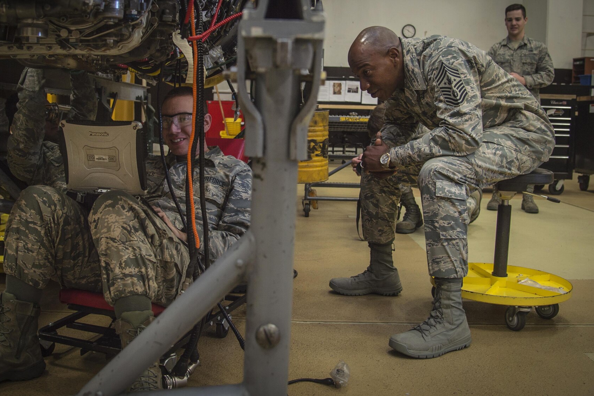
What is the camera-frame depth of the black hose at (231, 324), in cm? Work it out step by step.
Opposite edges: (219, 302), (244, 348)
Actual size parallel to the image plane ≈ 15.9 cm
Size in the image = sqrt((244 - 219)^2 + (348 - 302)^2) = 52 px
Focal length ≈ 510 px
Depth = focal length * actual size / size in the image = 510 * 15.9 / 52 = 155.9 cm
